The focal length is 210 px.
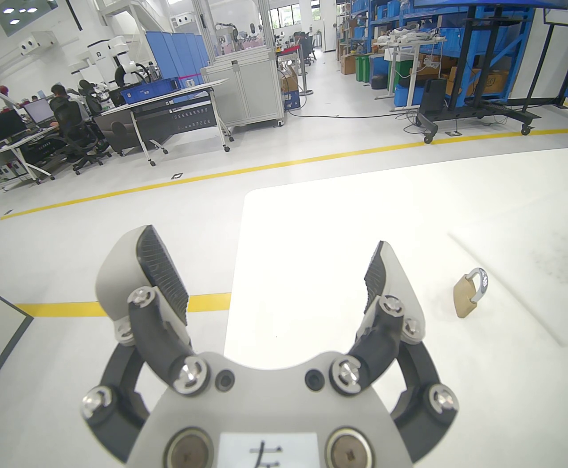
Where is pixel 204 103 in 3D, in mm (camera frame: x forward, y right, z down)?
(2633, -901, -1669)

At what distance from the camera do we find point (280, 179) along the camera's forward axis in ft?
6.677

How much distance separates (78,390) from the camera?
1008mm

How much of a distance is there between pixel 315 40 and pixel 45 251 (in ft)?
25.187

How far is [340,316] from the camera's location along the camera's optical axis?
282mm

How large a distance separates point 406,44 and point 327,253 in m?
3.082

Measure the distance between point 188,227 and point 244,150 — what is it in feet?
4.535

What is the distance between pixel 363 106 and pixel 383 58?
3.797 ft

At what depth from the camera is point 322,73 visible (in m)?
5.066

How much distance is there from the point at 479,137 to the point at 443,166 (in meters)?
2.262

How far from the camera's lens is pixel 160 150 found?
336.0 centimetres

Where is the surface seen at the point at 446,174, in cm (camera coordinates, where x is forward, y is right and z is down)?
(44.5, 37.1, -13.0)

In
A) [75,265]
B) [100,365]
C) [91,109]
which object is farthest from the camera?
[91,109]

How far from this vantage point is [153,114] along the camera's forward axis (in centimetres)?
263.3

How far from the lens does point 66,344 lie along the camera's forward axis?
1.206m

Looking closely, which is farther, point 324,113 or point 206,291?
point 324,113

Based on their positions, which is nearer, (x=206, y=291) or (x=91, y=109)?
(x=206, y=291)

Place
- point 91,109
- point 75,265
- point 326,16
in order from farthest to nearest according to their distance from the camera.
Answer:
point 326,16 → point 91,109 → point 75,265

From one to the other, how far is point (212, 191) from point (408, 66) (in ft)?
9.671

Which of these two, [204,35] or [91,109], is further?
[91,109]

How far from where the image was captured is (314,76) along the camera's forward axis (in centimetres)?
496.4

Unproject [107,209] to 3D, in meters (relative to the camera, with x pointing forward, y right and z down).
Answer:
(2.296, -1.878, -0.281)

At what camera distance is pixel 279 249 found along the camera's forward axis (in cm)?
38.0
